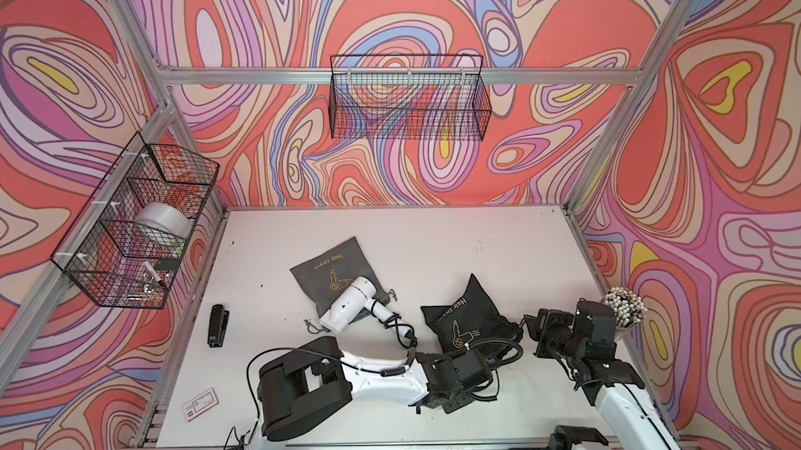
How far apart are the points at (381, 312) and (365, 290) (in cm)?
7.1
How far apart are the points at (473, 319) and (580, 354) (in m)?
0.293
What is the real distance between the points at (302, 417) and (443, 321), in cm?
53.3
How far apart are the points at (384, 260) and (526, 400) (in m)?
0.513
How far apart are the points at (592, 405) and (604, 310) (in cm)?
16.0
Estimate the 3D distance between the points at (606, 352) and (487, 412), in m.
0.313
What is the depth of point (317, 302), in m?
0.968
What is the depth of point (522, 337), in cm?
83.8
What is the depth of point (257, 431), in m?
0.553
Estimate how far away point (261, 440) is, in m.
0.544
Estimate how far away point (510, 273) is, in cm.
107.2
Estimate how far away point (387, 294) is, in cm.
99.4
